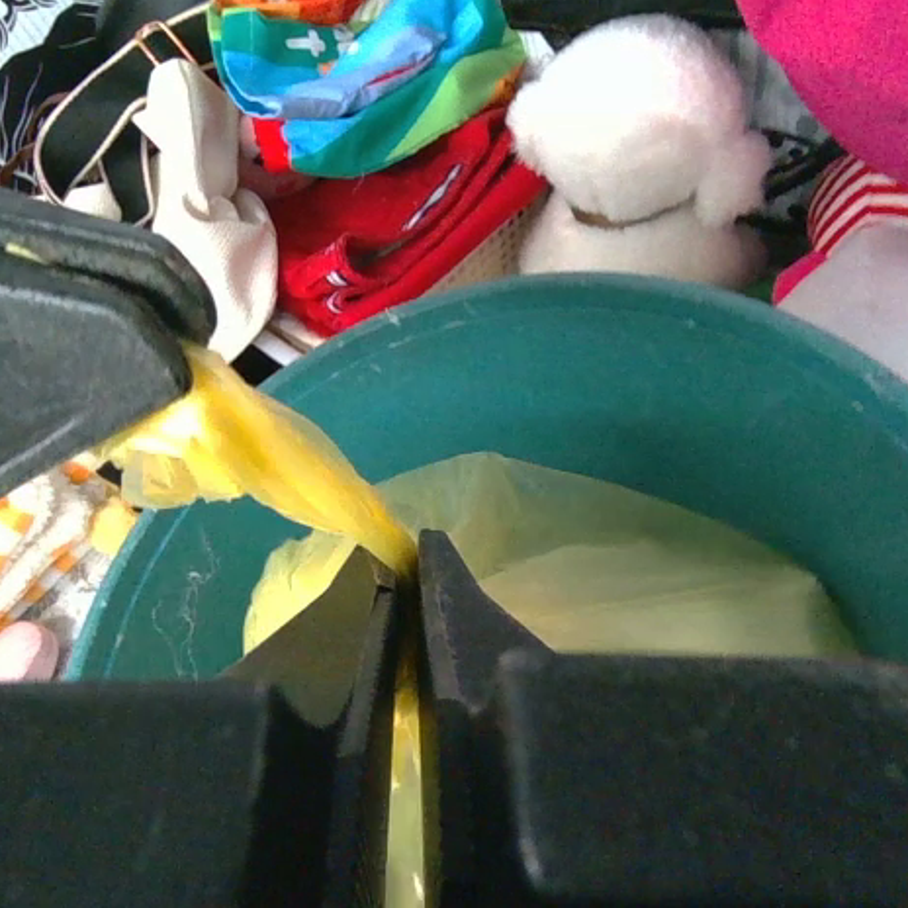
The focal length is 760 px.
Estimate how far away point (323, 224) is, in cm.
55.0
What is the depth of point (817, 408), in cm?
19.9
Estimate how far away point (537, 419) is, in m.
0.267
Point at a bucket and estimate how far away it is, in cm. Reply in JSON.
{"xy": [685, 394], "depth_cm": 23.3}
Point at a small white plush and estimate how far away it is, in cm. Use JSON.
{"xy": [629, 120], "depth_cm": 39.5}
